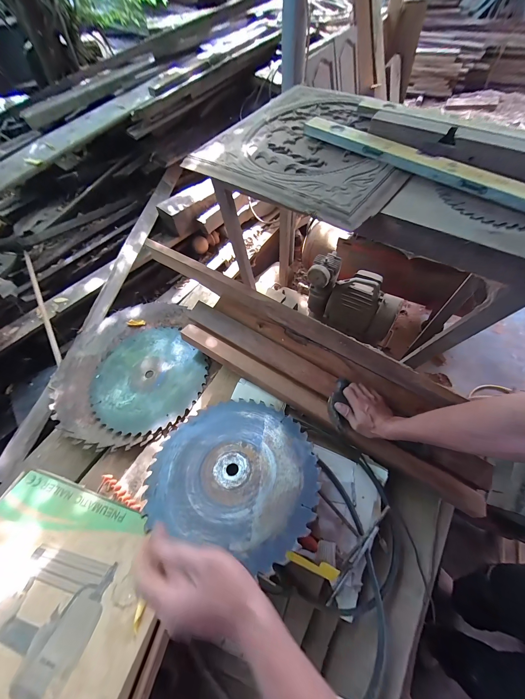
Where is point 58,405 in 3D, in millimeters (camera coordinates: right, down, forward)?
(-584, 160, 717)

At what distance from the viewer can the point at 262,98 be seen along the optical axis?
1.585m

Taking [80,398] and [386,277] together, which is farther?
[386,277]

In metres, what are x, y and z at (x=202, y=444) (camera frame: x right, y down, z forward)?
(-0.129, 0.206, 0.542)

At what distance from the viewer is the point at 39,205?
154.9 centimetres

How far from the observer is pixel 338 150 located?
58.8 cm

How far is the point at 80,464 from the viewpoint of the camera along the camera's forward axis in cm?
68.8

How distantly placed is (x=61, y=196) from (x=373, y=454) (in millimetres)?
2113

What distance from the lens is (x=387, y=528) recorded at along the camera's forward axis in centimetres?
55.9

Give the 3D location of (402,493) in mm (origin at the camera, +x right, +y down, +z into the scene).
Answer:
(321, 329, 573)

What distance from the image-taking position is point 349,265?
143.3cm

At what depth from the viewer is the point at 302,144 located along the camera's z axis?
2.006 feet

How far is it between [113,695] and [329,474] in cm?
44.9

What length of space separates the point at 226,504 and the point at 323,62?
2210mm

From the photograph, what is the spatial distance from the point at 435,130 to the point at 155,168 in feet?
4.696

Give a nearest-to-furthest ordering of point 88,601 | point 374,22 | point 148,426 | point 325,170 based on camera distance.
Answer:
1. point 88,601
2. point 325,170
3. point 148,426
4. point 374,22

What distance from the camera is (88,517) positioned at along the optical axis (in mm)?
444

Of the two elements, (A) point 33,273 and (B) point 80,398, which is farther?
(A) point 33,273

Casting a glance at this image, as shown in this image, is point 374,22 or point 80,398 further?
point 374,22

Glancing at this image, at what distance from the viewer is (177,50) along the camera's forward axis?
1.630 metres

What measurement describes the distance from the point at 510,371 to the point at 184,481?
1735 millimetres

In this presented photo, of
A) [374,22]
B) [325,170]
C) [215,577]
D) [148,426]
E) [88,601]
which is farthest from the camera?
[374,22]

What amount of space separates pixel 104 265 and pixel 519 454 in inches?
61.20
